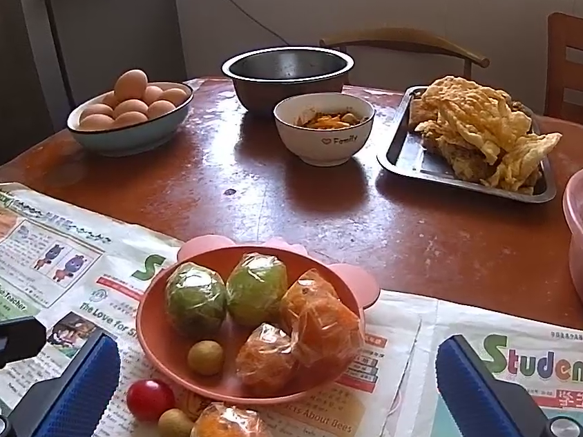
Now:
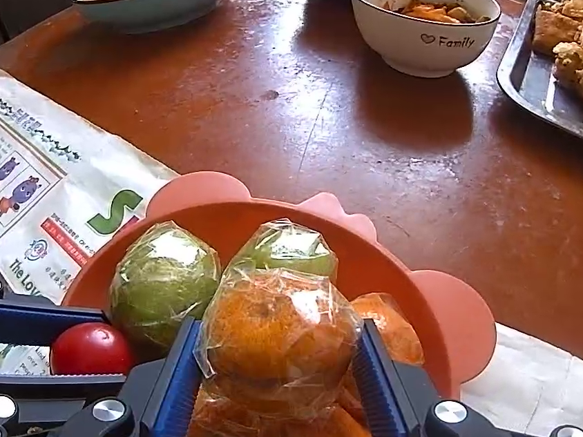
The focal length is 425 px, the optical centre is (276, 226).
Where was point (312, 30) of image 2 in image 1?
[249, 143]
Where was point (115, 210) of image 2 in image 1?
[148, 267]
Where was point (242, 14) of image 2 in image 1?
[197, 137]
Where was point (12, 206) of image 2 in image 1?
[67, 274]
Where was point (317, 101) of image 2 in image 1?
[261, 191]
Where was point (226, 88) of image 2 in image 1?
[200, 190]
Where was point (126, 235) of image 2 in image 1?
[163, 275]
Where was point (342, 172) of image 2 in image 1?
[284, 231]
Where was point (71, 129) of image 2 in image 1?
[98, 223]
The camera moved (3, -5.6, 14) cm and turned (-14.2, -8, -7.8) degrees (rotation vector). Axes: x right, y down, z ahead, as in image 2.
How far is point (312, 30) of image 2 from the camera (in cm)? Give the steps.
Same point in image 1: (249, 143)
Lens distortion: too large to triangulate
Estimated depth ≈ 34.3 cm
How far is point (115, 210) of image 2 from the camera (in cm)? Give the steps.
Same point in image 1: (148, 267)
Lens distortion: too large to triangulate
Estimated depth ≈ 21.7 cm
